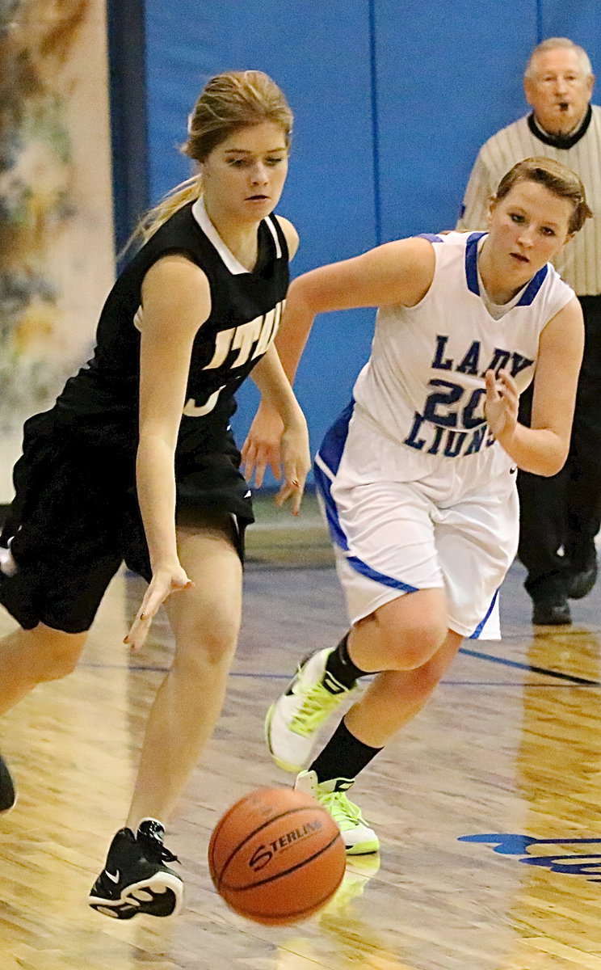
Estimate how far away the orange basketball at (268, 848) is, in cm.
553.9
